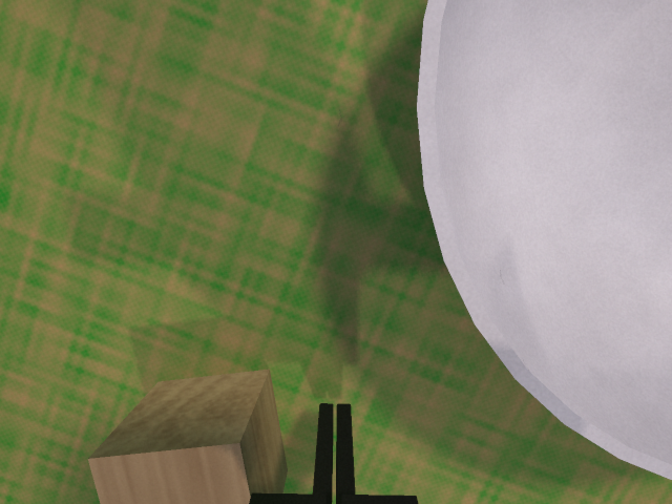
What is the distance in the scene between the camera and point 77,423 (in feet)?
0.452

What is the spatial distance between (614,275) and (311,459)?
109 mm

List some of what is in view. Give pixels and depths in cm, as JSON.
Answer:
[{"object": "cube", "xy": [195, 444], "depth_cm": 9.7}]

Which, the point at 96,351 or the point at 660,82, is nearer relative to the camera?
the point at 660,82

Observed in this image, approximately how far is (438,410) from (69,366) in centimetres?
12.0

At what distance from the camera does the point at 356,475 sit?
0.138 m

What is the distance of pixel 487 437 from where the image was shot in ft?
0.439

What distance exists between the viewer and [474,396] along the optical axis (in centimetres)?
13.1

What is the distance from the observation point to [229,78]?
0.116m

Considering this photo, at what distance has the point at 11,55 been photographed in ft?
0.382

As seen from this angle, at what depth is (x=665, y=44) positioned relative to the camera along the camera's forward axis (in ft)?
0.350

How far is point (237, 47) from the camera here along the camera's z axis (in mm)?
114

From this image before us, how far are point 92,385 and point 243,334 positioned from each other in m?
0.053

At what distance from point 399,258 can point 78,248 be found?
9.8cm

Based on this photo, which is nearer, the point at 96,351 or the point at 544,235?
the point at 544,235

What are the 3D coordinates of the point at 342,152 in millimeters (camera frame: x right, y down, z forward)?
(2, -28, 118)

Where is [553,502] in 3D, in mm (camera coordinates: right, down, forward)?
(72, 83, 138)
